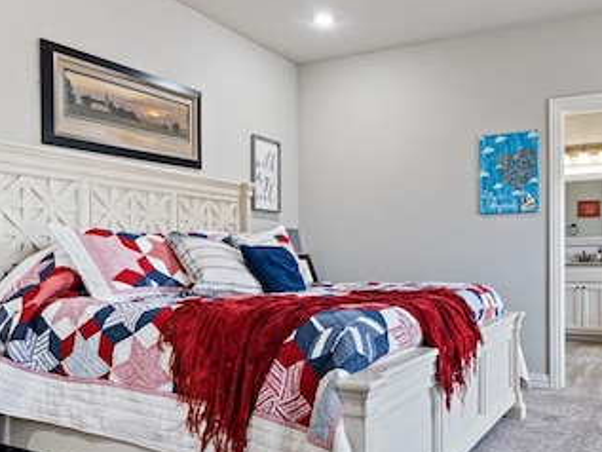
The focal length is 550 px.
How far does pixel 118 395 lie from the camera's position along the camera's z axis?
2.07 m

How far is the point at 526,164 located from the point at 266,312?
109 inches

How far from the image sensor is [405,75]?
14.6ft

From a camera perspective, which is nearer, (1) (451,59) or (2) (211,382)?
(2) (211,382)

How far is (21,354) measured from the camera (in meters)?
2.39

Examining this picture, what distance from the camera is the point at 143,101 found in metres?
3.62

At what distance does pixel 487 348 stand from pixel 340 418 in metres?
1.31

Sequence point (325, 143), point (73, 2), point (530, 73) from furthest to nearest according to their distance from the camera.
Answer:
point (325, 143), point (530, 73), point (73, 2)

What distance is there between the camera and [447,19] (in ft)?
12.9

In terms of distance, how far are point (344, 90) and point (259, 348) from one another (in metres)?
3.43

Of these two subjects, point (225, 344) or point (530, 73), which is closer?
point (225, 344)

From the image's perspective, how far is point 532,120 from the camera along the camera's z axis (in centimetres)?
387

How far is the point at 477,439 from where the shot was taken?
2352 millimetres

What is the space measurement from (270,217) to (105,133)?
1.55 meters

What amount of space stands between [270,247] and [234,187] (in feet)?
3.88

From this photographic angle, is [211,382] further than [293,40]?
No

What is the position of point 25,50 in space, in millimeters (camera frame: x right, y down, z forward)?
(-1340, -867, 3074)

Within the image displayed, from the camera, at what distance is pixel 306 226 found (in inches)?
193

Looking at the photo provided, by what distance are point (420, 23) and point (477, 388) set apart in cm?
275

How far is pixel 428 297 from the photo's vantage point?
2.34 m

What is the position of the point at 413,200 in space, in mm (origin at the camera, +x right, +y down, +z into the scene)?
(927, -202, 4359)

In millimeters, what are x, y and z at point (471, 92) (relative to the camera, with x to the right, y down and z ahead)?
(1336, -1029, 4135)

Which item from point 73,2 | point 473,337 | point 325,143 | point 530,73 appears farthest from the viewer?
point 325,143
